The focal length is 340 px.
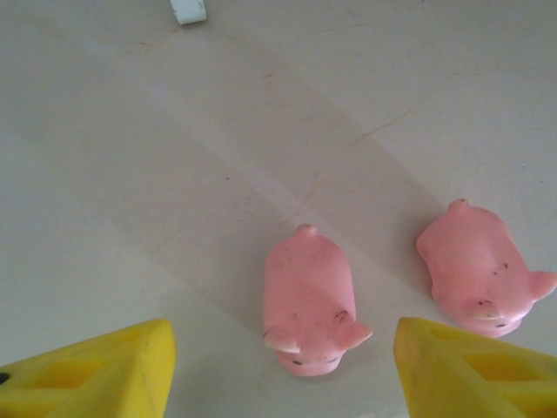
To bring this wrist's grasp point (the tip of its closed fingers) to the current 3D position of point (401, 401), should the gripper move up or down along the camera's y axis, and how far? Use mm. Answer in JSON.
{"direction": "down", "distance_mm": 37}

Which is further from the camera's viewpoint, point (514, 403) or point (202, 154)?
point (202, 154)

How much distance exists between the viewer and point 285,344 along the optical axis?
0.101m

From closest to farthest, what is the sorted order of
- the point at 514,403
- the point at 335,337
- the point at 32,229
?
the point at 514,403 → the point at 335,337 → the point at 32,229

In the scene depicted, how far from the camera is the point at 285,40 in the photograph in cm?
14.1

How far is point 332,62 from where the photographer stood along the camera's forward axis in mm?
142

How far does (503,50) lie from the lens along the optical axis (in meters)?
0.147

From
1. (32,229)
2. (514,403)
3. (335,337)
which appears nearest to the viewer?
(514,403)

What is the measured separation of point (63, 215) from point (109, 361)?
0.079 metres

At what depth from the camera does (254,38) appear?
0.141 meters

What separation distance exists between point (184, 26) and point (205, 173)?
6.2cm

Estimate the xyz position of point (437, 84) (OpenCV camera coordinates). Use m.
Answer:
(0.067, -0.053, 0.143)

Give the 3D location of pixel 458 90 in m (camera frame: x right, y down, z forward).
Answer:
(0.076, -0.050, 0.144)

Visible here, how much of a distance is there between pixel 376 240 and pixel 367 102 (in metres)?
0.057

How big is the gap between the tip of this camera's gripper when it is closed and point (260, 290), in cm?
3.6

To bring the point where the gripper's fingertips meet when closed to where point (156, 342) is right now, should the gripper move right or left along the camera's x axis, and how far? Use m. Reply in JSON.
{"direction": "left", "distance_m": 0.031}

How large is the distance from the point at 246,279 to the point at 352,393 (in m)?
0.057

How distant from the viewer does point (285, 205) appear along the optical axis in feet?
0.436

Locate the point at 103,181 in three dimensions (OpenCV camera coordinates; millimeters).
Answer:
(-67, -10, 130)

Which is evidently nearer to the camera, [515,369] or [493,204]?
[515,369]

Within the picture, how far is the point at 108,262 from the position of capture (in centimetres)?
12.6

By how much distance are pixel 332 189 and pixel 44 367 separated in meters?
0.103

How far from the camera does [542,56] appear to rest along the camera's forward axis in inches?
5.83

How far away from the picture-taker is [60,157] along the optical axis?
0.130m

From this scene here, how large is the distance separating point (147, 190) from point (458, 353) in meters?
0.112

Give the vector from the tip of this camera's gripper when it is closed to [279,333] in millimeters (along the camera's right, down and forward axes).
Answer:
(-1, 2, 8)

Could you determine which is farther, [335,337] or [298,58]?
[298,58]
